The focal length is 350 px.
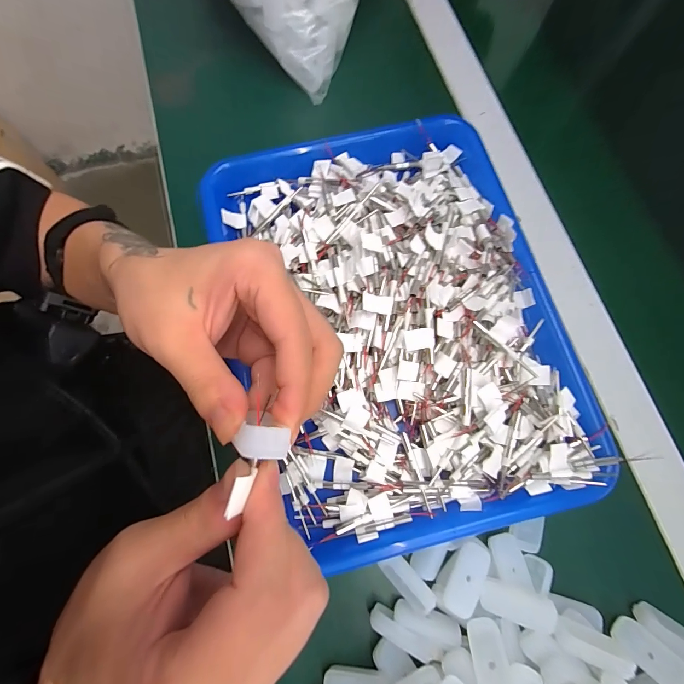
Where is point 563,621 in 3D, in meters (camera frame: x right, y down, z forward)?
(0.136, 0.172, 0.218)

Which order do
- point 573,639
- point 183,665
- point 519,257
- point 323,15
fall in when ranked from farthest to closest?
point 323,15 > point 519,257 > point 573,639 > point 183,665

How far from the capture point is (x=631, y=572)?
9.83 inches

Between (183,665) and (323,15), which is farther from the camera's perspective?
(323,15)

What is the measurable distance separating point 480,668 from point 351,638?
8.1 centimetres

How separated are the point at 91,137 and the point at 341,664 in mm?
1299

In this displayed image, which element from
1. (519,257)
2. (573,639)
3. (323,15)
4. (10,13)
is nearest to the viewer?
(573,639)

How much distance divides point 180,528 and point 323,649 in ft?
0.587

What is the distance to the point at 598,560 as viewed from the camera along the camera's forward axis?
10.01 inches

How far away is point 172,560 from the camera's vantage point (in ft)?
0.433

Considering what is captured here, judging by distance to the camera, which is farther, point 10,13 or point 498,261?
point 10,13

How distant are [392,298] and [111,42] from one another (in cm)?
96.8

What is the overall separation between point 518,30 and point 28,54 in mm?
1124

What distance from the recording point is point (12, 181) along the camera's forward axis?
272 millimetres

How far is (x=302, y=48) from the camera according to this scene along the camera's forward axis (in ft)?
1.103

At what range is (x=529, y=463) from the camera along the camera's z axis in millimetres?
245

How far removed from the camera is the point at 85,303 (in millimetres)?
269

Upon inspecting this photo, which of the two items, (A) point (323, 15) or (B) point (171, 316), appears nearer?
(B) point (171, 316)

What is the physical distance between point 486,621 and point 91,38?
1.176m

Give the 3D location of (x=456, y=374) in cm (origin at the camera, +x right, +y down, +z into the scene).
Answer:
(8.2, 2.3, 25.5)

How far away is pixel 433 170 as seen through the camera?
308 millimetres

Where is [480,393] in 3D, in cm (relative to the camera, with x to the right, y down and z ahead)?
(9.4, 3.5, 24.1)

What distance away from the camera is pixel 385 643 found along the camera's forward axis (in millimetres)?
230
